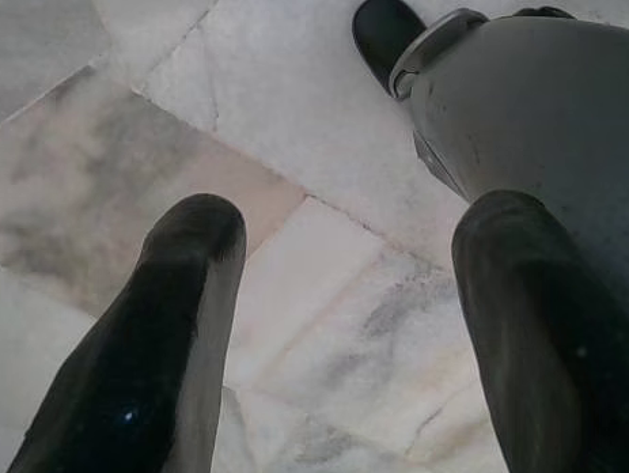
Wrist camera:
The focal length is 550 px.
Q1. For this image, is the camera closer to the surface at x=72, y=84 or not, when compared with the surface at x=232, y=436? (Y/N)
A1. Y

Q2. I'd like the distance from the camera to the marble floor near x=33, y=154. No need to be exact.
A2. 60 centimeters

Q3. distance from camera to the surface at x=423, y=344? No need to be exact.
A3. 68 centimeters

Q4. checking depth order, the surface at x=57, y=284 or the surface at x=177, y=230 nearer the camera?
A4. the surface at x=177, y=230

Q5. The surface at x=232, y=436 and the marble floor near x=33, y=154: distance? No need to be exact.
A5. 44 centimeters

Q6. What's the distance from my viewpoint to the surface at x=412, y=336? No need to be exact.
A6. 68 centimeters

